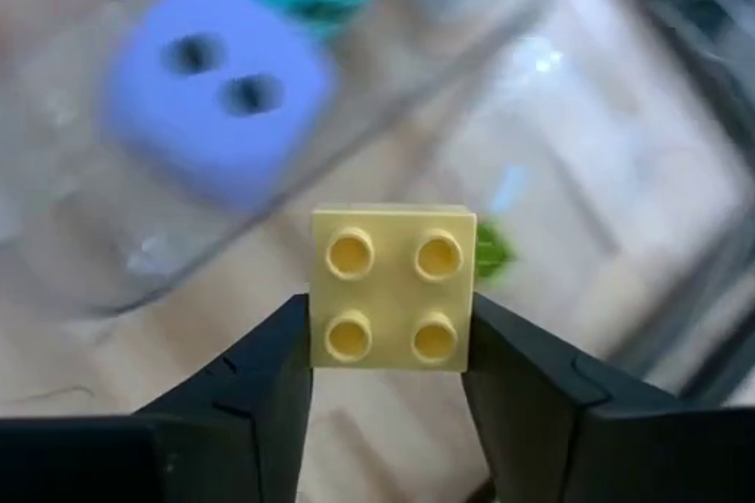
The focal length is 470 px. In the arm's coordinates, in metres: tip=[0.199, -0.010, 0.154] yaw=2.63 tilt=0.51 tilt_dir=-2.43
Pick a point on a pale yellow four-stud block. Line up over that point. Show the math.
Pale yellow four-stud block: pixel (393, 287)
Where the gripper would land: (394, 320)
Gap right in the image: about -0.007 m
Gap up in the image: about 0.008 m
Image right, in the arm's axes = (cos(yaw), sin(yaw)) = (cos(2.63), sin(2.63)) = (-0.872, 0.490)
Image up, in the arm's axes = (-sin(yaw), cos(yaw)) = (-0.490, -0.872)
Move = gap right * image right + gap up * image up = -0.007 * (-0.872, 0.490) + 0.008 * (-0.490, -0.872) = (0.002, -0.010) m
Target = tip + move = (0.199, -0.010) + (0.002, -0.010) = (0.201, -0.020) m
Distance to move = sqrt(0.002^2 + (-0.010)^2) = 0.010 m
Lined up to begin with (within 0.02 m)? 0.010 < 0.02, so yes
